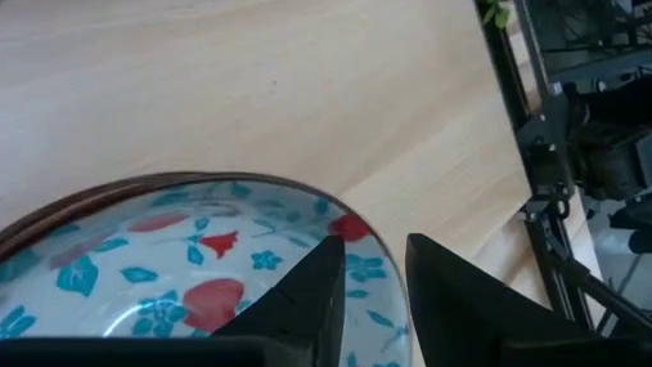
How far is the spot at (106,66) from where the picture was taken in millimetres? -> approximately 147 millimetres
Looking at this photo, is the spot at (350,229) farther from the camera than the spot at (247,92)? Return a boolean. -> false
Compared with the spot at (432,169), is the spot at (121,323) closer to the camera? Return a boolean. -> true
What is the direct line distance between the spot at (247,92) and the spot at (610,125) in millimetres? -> approximately 510 millimetres
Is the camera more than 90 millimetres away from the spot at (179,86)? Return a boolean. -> true
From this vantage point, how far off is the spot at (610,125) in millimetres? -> approximately 505 millimetres
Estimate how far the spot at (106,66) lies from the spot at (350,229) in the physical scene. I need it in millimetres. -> approximately 105 millimetres
